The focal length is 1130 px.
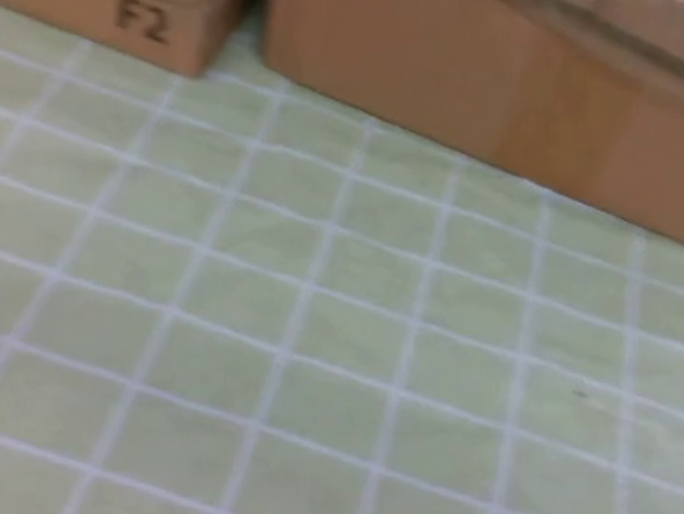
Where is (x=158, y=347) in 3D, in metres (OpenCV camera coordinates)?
(-0.071, 0.035, 0.446)

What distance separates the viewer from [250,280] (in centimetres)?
48.1

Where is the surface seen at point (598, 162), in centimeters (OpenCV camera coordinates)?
(12.5, -4.6, 55.0)

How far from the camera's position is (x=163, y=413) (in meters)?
0.42

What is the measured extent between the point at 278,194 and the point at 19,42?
5.89 inches

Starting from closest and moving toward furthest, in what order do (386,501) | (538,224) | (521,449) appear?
1. (386,501)
2. (521,449)
3. (538,224)

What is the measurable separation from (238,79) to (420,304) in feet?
0.53

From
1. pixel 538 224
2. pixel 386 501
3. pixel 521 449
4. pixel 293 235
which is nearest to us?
pixel 386 501

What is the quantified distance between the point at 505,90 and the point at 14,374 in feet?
0.86

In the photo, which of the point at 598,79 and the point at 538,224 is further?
the point at 538,224

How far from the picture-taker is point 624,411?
0.48 m

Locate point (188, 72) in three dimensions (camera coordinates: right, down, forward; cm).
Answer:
(-7.5, -9.1, 56.4)

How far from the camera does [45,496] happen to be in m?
0.39

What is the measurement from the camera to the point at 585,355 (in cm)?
49.6

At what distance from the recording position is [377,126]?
577mm

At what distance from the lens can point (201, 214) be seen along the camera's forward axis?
1.648 feet

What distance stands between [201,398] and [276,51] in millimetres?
212

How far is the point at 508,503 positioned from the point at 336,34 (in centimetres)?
24.6

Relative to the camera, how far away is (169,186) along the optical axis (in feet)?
1.67

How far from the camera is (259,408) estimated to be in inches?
17.16

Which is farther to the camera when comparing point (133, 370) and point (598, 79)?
point (598, 79)

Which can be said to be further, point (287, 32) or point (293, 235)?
point (287, 32)

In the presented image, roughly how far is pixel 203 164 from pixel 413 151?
109 mm
